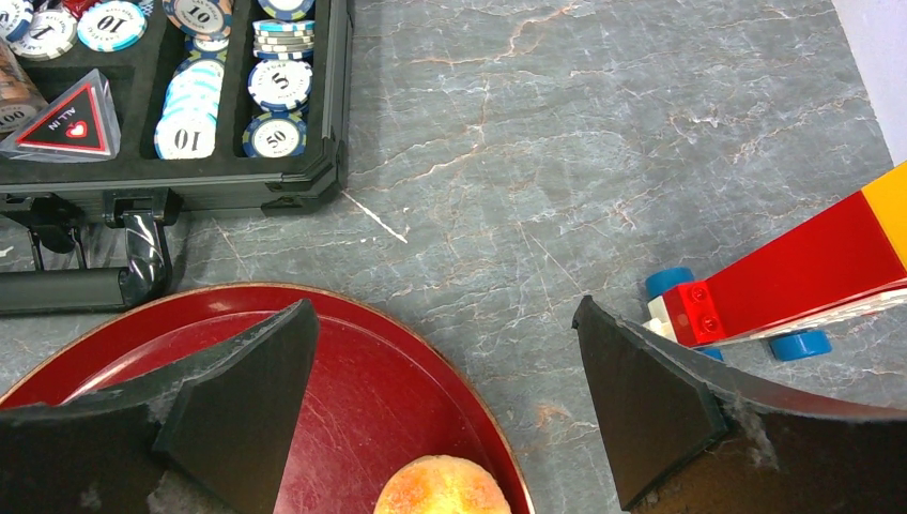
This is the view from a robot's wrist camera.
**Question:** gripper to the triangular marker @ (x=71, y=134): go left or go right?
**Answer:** left

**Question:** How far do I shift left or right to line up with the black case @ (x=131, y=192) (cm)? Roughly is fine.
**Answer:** left 17 centimetres

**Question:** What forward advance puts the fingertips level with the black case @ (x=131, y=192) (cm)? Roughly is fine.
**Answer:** 11 centimetres

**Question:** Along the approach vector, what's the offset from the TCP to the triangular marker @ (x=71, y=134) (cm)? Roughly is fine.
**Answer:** 14 centimetres

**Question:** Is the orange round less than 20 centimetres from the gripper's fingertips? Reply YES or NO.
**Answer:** YES

